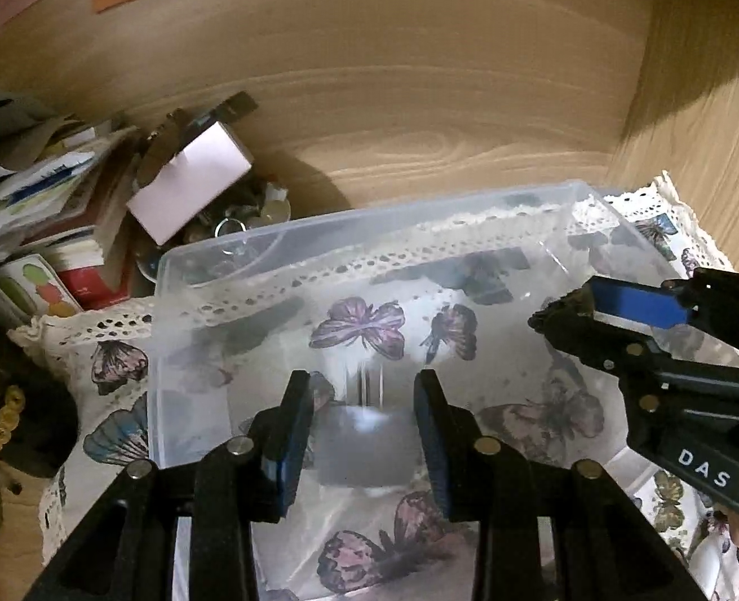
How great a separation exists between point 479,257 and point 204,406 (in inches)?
8.22

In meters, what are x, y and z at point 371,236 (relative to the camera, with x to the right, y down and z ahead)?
(0.001, -0.035, 0.190)

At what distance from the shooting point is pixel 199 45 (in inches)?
6.27

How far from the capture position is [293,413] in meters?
0.09

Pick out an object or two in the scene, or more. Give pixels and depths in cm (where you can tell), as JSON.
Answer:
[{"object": "small pale box", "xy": [190, 181], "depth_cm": 16.2}, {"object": "clear plastic bin", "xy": [207, 262]}, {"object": "white plug adapter", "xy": [366, 450], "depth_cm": 15.7}]

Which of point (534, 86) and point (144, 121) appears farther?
point (534, 86)

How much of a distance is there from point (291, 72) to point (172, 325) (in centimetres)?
18.5

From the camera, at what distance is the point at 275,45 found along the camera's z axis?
0.586 feet

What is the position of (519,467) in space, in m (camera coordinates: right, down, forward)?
(0.033, 0.037, 0.065)

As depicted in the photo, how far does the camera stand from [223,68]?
178 millimetres

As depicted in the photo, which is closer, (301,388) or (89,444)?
(301,388)

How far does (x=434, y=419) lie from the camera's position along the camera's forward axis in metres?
0.09

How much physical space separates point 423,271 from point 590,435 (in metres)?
0.15

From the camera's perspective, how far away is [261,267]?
177mm

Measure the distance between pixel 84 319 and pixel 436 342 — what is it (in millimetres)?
208

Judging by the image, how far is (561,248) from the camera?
259 millimetres

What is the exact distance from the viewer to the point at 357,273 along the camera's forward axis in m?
0.23

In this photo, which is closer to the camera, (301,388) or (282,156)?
(301,388)
